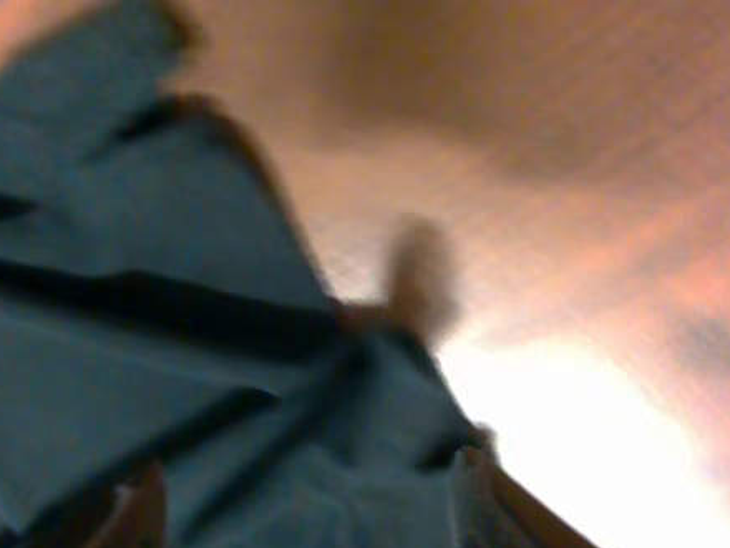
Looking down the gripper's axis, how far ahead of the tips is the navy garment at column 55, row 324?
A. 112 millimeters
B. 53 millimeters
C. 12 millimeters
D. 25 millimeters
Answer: A.
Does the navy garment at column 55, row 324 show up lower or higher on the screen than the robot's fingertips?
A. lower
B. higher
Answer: B.
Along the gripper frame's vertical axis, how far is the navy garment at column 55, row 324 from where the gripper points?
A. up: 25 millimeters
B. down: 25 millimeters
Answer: B.
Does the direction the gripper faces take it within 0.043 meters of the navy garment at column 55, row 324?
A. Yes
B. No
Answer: B.
